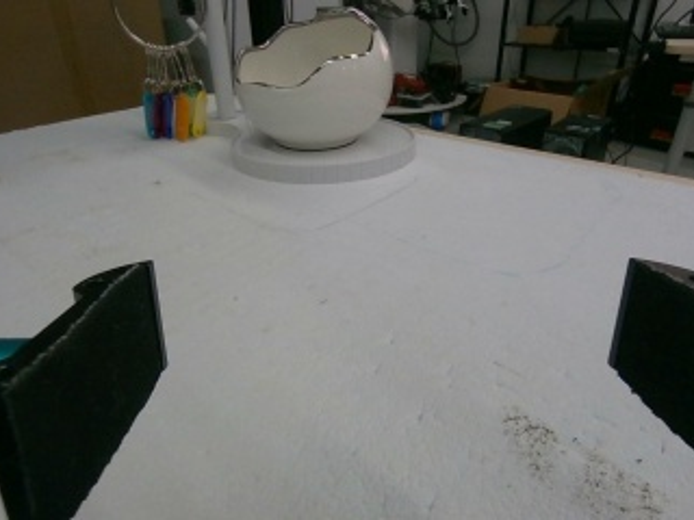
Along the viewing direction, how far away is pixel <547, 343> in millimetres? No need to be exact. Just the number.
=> 200
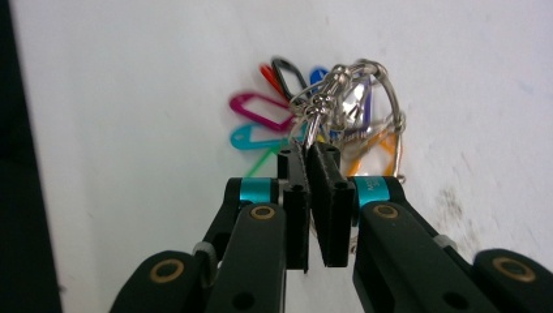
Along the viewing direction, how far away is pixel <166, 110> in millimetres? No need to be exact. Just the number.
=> 176
